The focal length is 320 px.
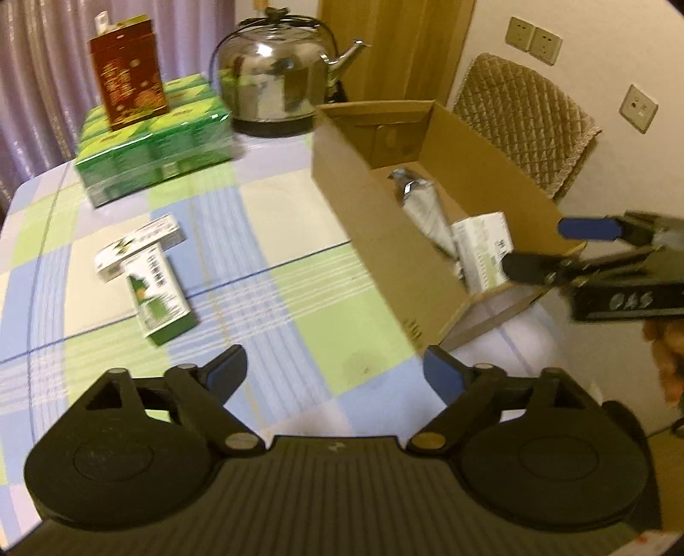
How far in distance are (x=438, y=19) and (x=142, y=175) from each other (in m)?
0.834

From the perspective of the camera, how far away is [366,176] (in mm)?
325

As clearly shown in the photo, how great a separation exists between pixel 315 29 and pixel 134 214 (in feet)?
1.488

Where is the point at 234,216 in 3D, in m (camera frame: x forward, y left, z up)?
(0.424, 0.141, 0.077)

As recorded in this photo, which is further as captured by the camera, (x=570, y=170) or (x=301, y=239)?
(x=570, y=170)

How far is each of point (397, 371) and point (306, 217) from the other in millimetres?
240

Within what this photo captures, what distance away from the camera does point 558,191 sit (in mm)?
681

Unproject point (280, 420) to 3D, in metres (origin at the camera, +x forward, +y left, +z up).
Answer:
(0.273, 0.052, -0.139)

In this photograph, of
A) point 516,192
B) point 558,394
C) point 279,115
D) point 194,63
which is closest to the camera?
point 558,394

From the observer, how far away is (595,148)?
544 millimetres

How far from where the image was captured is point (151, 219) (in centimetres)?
40.5

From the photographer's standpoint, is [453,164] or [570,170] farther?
[570,170]

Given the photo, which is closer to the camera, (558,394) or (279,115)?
(558,394)

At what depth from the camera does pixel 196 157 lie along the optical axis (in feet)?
1.486

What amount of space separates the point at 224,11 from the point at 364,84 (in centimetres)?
84.2

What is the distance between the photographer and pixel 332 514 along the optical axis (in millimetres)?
41

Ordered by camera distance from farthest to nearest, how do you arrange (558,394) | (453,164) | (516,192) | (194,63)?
(194,63), (453,164), (516,192), (558,394)

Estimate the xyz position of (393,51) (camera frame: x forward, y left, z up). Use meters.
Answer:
(0.683, -0.150, 0.579)

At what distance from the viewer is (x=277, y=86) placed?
496 mm

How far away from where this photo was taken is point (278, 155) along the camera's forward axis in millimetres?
521

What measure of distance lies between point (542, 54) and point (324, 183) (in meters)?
0.707

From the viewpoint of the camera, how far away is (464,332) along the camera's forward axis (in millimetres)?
290

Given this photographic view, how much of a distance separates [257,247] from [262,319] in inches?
4.04
